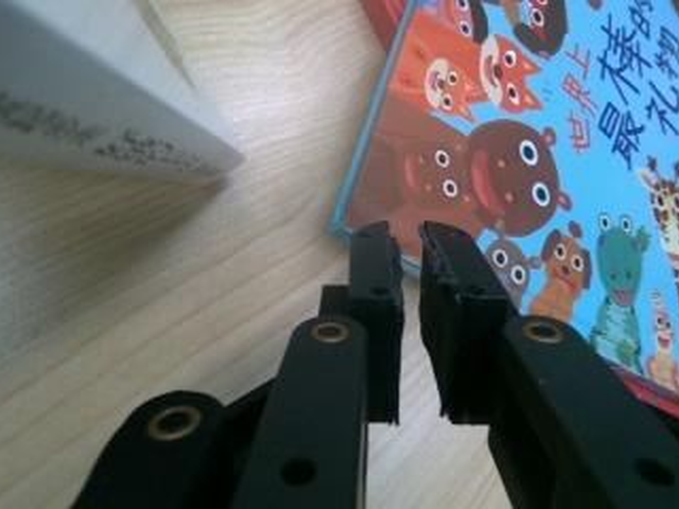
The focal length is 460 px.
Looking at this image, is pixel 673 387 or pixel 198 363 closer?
pixel 198 363

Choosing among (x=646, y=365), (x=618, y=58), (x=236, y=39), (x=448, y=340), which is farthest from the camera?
(x=618, y=58)

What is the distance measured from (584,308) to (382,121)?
4.08 inches

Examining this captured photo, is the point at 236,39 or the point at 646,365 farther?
the point at 646,365

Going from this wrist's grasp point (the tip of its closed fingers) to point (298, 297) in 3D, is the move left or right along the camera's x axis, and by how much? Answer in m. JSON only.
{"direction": "left", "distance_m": 0.028}

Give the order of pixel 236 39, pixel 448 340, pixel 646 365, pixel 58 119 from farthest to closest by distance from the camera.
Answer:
pixel 646 365 → pixel 236 39 → pixel 448 340 → pixel 58 119

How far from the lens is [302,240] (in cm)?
14.4

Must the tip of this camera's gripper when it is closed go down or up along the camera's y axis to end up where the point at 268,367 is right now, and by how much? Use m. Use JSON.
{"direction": "down", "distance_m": 0.031}

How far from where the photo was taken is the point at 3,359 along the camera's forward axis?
0.354 feet

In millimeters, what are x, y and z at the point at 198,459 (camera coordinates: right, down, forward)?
(-16, 23, 53)

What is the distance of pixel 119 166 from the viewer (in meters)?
0.070

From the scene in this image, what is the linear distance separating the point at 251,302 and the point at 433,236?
6.1 centimetres

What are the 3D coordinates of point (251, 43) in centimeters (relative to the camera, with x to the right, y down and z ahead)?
(-2.8, -6.7, 14.6)

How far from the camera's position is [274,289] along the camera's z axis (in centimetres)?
13.8

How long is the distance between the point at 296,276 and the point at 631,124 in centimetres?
16.9

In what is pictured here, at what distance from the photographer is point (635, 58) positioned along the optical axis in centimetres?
21.0

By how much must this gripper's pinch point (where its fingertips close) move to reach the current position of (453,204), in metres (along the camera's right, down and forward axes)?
(0.021, -0.018, 0.035)

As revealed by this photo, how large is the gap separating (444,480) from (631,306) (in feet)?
0.339

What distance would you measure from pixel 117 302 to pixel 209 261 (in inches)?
0.99

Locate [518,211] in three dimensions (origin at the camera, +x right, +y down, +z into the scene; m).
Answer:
(0.063, -0.015, 0.159)

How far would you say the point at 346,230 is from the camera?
0.424 feet

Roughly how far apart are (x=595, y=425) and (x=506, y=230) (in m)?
0.111

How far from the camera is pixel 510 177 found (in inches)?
6.29

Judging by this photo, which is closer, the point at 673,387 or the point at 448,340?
the point at 448,340

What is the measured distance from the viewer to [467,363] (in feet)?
0.259

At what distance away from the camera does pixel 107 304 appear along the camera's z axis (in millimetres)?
119

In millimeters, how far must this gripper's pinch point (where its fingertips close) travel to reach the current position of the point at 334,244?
42
